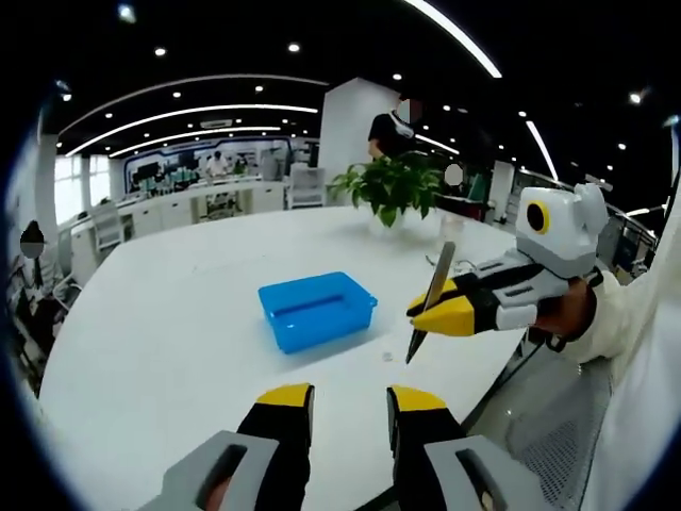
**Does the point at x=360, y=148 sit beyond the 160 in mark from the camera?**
No.

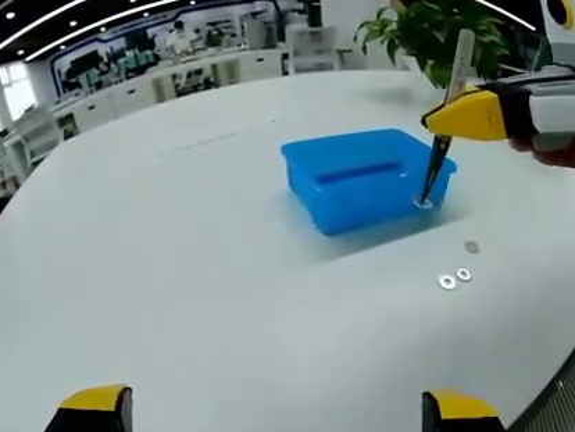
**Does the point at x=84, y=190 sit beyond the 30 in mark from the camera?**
No.

